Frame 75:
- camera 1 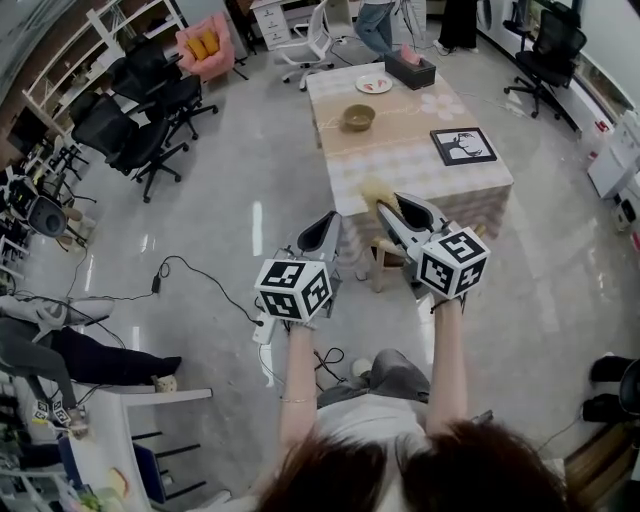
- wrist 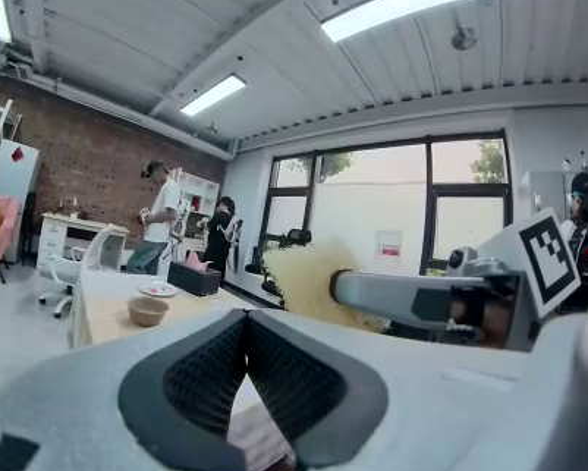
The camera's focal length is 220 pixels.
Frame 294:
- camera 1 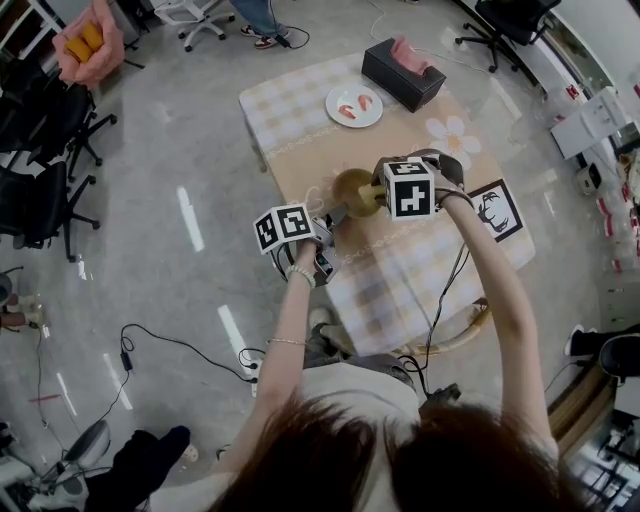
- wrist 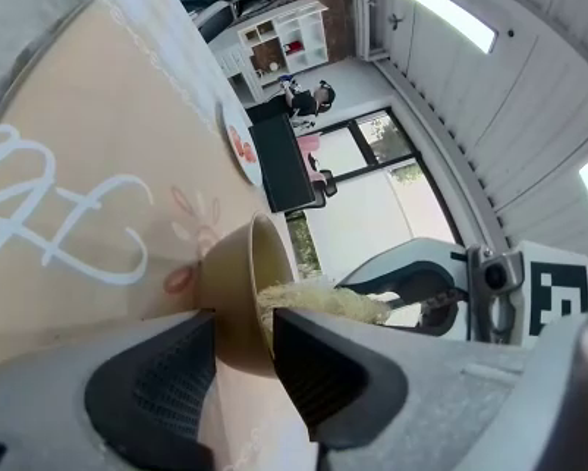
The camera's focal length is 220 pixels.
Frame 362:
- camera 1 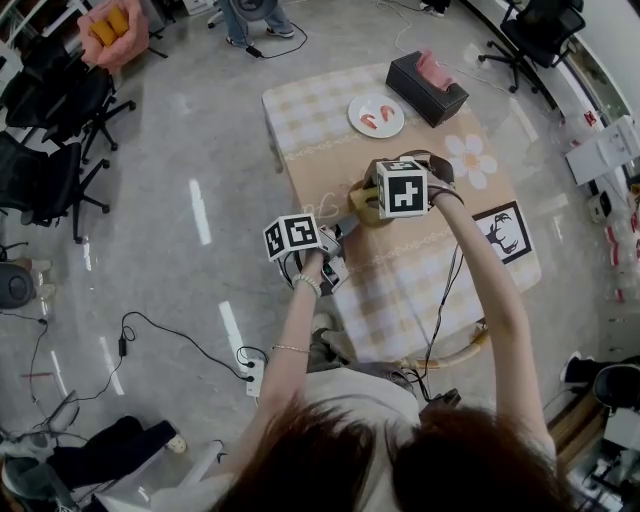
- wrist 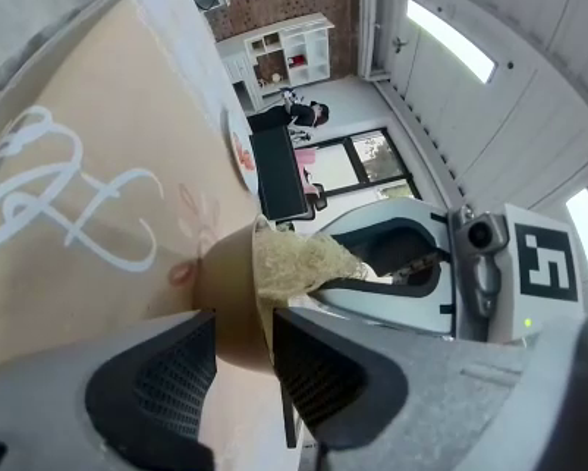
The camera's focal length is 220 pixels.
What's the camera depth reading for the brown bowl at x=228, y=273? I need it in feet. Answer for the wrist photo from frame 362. About 0.4 ft.
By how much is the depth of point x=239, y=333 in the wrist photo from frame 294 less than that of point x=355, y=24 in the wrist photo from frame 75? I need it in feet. 3.4 ft.
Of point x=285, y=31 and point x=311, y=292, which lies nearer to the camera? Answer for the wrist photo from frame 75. Point x=311, y=292.
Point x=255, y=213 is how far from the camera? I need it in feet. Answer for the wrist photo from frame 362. About 1.3 ft.
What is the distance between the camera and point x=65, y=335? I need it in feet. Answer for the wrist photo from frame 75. About 3.6 ft.
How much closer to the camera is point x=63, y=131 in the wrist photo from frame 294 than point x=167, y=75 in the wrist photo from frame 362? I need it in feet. 0.3 ft.
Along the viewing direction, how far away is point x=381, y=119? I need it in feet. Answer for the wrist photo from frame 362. About 10.5 ft.
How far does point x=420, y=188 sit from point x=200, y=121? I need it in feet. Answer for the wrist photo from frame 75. About 12.1 ft.
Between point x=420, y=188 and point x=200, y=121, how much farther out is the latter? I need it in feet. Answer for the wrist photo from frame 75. About 2.4 ft.
